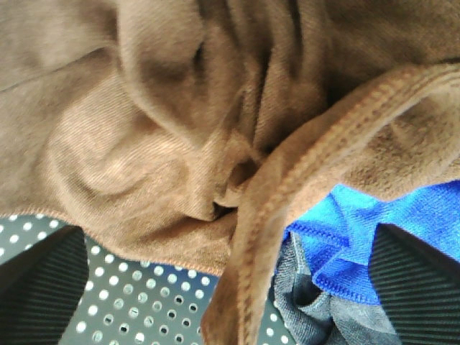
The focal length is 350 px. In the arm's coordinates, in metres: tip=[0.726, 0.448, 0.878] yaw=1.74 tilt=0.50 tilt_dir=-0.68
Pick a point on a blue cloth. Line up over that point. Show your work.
Blue cloth: pixel (352, 238)
Spot straight below the gripper: (228, 250)
Error right in the image ≈ 0.045 m
Error up in the image ≈ -0.054 m, ignoring height (the point only appears above the landing spot because of the viewpoint)
Image right, in the arm's axes = (cos(yaw), sin(yaw)) = (cos(1.74), sin(1.74)) = (-0.168, 0.986)
Image up, in the arm's axes = (-sin(yaw), cos(yaw)) = (-0.986, -0.168)
Move = error right × image right + error up × image up = 0.045 × (-0.168, 0.986) + (-0.054) × (-0.986, -0.168) = (0.046, 0.053) m
New position = tip + move = (0.726, 0.448) + (0.046, 0.053) = (0.772, 0.501) m
Distance to move = √(0.046² + 0.053²) = 0.070 m
Lined up to begin with (within 0.02 m)? 0.070 ≥ 0.02, so no
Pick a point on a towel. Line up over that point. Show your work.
Towel: pixel (144, 144)
Spot straight below the gripper: (228, 250)
Error right in the image ≈ -0.059 m
Error up in the image ≈ -0.001 m
Image right, in the arm's axes = (cos(yaw), sin(yaw)) = (cos(1.74), sin(1.74)) = (-0.168, 0.986)
Image up, in the arm's axes = (-sin(yaw), cos(yaw)) = (-0.986, -0.168)
Move = error right × image right + error up × image up = -0.059 × (-0.168, 0.986) + (-0.001) × (-0.986, -0.168) = (0.011, -0.058) m
New position = tip + move = (0.726, 0.448) + (0.011, -0.058) = (0.737, 0.390) m
Distance to move = √(0.011² + (-0.058)²) = 0.059 m
Lined up to begin with (within 0.02 m)? 0.059 ≥ 0.02, so no
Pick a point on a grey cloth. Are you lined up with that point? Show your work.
Grey cloth: pixel (309, 316)
Spot straight below the gripper: (228, 250)
Error right in the image ≈ 0.036 m
Error up in the image ≈ -0.127 m
Image right, in the arm's axes = (cos(yaw), sin(yaw)) = (cos(1.74), sin(1.74)) = (-0.168, 0.986)
Image up, in the arm's axes = (-sin(yaw), cos(yaw)) = (-0.986, -0.168)
Move = error right × image right + error up × image up = 0.036 × (-0.168, 0.986) + (-0.127) × (-0.986, -0.168) = (0.119, 0.057) m
New position = tip + move = (0.726, 0.448) + (0.119, 0.057) = (0.845, 0.505) m
Distance to move = √(0.119² + 0.057²) = 0.132 m
Lined up (within 0.02 m)? 0.132 ≥ 0.02, so no
